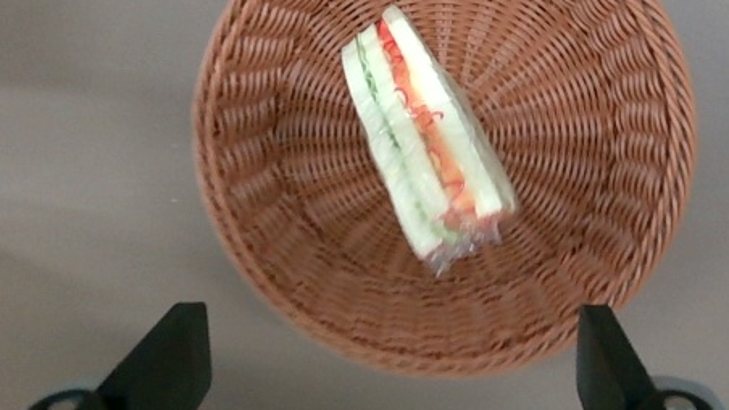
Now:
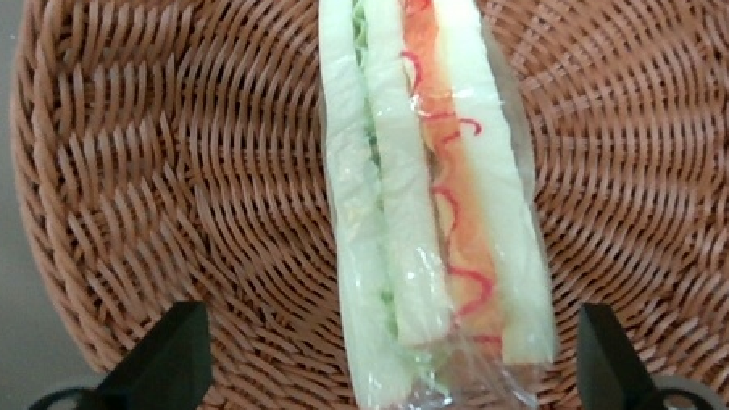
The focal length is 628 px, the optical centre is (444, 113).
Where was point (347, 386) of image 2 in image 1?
[427, 296]
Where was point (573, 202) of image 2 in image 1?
[525, 144]
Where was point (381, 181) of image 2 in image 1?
[400, 153]
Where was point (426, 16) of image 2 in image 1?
[402, 66]
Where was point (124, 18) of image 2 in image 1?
[242, 115]
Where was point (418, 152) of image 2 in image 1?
[415, 134]
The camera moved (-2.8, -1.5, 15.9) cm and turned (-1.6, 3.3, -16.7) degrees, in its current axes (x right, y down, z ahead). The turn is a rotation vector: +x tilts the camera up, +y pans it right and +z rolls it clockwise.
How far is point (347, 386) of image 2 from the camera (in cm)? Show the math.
In image 1: (427, 296)
Lens distortion: small
With the camera's turn undone = (427, 296) rotated by (1.6, -3.3, 16.7) degrees = (342, 261)
Parallax in y = 261 - 386 = -125 px
Pixels from centre = 261 - 113 = 148 px
Depth = (focal length * move down - pixels from centre * move ahead) / parallax = (628 * (-1.5) - 148 * 15.9) / (-125) = (-942 - 2353.2) / (-125) = -3295.2 / (-125) = 26.4 cm
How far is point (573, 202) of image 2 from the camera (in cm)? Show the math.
In image 1: (525, 144)
Lens distortion: small
With the camera's turn undone = (525, 144) rotated by (1.6, -3.3, 16.7) degrees = (479, 143)
Parallax in x = 479 - 573 = -94 px
Pixels from centre = 479 - 444 = 35 px
Depth = (focal length * move right - pixels from centre * move ahead) / parallax = (628 * (-2.8) - 35 * 15.9) / (-94) = (-1758.4 - 556.5) / (-94) = -2314.9 / (-94) = 24.6 cm
